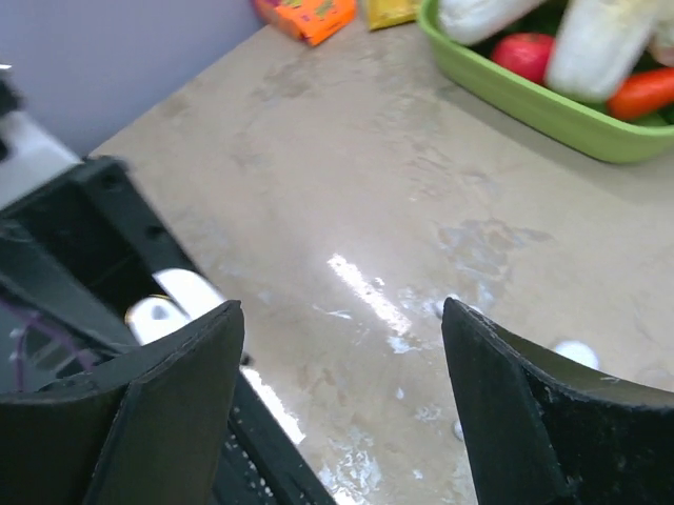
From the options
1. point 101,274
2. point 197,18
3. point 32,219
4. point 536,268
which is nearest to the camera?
point 32,219

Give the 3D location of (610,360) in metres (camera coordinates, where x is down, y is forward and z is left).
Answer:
(0.093, 0.374, -0.242)

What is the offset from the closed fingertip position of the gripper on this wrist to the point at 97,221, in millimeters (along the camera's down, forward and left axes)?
(-37, 64, 128)

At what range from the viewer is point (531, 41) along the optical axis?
0.456 metres

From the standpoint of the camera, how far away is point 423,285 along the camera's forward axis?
1.443 feet

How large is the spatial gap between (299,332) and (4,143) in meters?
0.306

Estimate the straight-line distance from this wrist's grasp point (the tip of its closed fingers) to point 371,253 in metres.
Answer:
0.322

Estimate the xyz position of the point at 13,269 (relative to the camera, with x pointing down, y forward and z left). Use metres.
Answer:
(0.005, 0.182, 0.148)

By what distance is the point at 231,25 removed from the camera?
697 mm

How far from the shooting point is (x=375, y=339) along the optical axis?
42.4 cm

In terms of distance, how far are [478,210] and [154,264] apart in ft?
1.190

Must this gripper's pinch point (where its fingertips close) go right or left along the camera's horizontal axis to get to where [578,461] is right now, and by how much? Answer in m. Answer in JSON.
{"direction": "right", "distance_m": 0.037}

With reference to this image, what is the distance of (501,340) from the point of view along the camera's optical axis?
0.101m

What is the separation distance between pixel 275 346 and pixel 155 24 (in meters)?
0.529

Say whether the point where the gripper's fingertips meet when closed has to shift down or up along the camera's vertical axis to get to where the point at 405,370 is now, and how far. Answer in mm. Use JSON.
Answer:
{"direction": "down", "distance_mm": 92}

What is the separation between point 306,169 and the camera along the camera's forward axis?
21.28 inches

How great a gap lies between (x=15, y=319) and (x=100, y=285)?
40.6 cm

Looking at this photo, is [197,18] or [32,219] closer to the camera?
[32,219]

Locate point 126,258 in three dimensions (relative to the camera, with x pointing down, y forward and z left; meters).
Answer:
(0.000, 0.230, 0.122)

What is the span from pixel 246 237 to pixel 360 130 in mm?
206

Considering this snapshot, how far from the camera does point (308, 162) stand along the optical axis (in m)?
0.546

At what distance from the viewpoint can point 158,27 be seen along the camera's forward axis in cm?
62.8

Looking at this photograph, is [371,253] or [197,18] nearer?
[371,253]

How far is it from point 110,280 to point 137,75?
1.822ft

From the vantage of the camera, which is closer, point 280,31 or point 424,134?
point 424,134

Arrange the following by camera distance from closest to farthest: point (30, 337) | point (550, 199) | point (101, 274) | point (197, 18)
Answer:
1. point (101, 274)
2. point (550, 199)
3. point (30, 337)
4. point (197, 18)

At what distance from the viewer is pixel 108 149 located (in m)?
0.636
